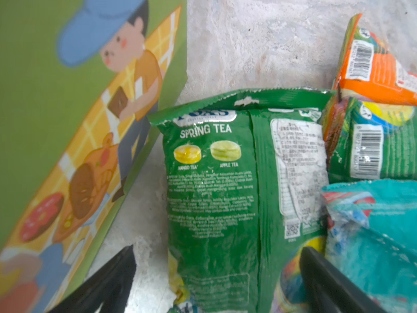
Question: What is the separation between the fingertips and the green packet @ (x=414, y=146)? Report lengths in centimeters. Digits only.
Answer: 15.6

